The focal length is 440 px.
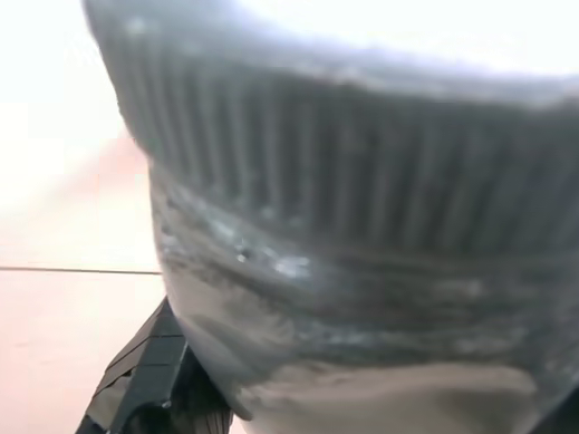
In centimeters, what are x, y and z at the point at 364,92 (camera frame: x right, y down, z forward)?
(0.7, -1.1, 3.9)

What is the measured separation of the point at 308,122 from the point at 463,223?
17 mm

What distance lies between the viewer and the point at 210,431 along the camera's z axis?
2.69 inches

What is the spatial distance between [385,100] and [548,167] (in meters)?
0.016

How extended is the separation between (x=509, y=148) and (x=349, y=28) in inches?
0.89

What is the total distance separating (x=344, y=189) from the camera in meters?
0.040

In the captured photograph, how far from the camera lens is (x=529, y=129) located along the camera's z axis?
3.8 cm

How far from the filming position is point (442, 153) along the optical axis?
39 millimetres

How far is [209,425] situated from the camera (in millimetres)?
68

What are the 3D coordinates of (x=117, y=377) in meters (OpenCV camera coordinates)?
(-0.024, 0.022, 0.061)

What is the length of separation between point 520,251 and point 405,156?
14mm

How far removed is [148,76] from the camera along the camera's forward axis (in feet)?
0.158

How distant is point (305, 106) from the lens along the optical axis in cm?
4.0

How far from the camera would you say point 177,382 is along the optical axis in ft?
0.196

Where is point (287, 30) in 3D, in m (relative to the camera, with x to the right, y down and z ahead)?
(0.000, -0.019, 0.046)

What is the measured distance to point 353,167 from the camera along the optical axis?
0.040 meters

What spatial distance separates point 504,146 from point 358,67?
1.5 centimetres
